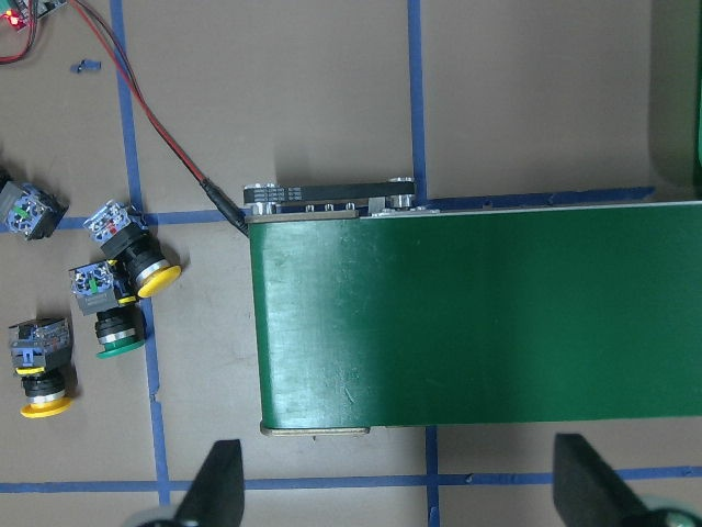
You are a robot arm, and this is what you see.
The depth of the spot at (298, 490) is 46.8 cm.
The camera sees the spot at (565, 335) at a depth of 35.6 cm.
In this image, the depth of the spot at (24, 275) is roughly 45.2 cm.
From the lens, the spot at (362, 59) is about 40.3 cm away.
From the lens, the spot at (432, 238) is about 34.9 cm away.
